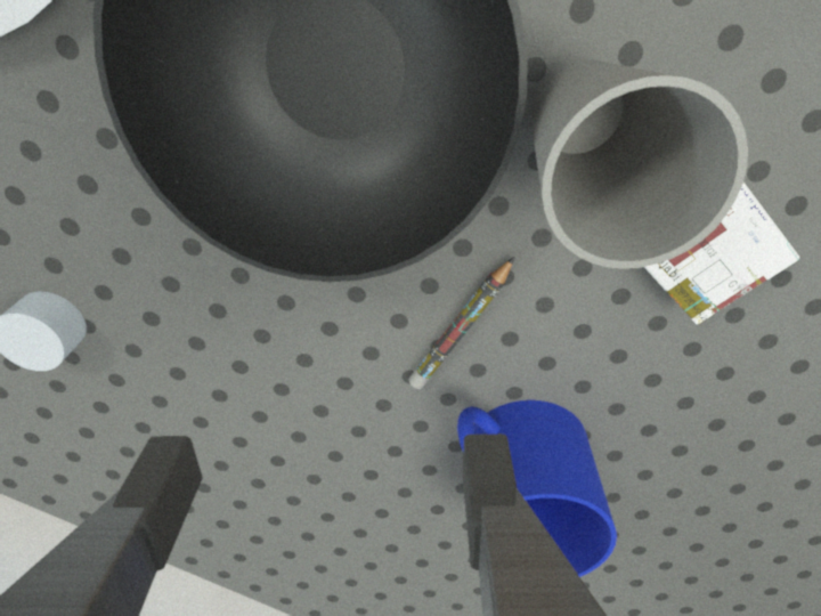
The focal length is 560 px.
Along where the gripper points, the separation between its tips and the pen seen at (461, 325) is 0.20 metres.
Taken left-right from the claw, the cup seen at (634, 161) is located 0.12 metres right.
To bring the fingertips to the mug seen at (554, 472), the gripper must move 0.10 metres right, 0.16 metres down and 0.14 metres forward.
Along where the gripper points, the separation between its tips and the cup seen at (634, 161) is 0.16 metres.
